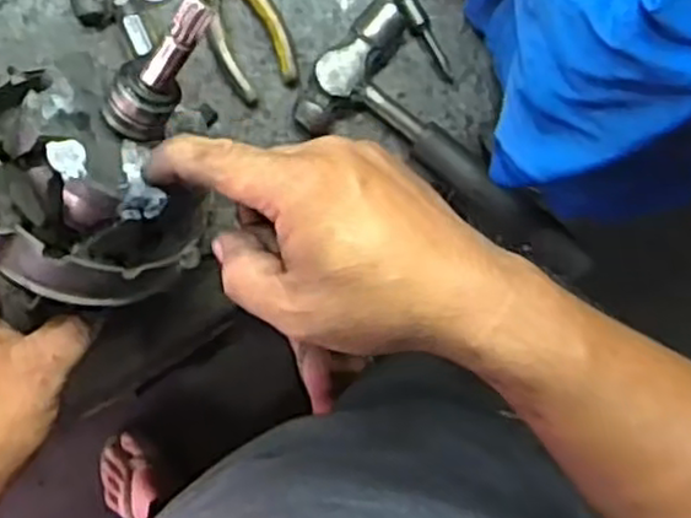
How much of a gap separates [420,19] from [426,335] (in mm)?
341

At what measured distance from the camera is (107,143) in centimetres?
40.6

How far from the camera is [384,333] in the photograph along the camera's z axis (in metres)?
0.371

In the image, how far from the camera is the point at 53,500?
1489 millimetres

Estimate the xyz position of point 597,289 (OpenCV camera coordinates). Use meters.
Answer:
(0.523, 0.058, 1.823)

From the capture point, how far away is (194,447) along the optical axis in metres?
1.525

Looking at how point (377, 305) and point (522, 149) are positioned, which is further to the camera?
point (522, 149)

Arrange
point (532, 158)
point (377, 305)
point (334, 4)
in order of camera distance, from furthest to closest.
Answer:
point (334, 4) > point (532, 158) > point (377, 305)

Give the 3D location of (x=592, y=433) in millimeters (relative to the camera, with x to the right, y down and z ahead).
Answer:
(109, 76, 396)

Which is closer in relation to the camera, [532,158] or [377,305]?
[377,305]

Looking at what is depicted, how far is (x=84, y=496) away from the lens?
1496 mm

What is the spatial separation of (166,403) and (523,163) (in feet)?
3.717

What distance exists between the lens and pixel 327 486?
465 millimetres

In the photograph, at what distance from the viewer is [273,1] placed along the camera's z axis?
0.640 m

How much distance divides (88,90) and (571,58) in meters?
0.236

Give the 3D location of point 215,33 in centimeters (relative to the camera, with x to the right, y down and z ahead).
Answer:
(-9.7, -16.8, 62.7)

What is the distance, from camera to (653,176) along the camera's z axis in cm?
52.4

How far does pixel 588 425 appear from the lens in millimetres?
392

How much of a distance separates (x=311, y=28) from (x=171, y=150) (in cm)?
29.2

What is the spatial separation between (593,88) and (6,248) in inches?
11.47

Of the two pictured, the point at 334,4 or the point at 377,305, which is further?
the point at 334,4

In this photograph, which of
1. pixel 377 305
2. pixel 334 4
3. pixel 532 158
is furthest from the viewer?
pixel 334 4

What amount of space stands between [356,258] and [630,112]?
16.3cm
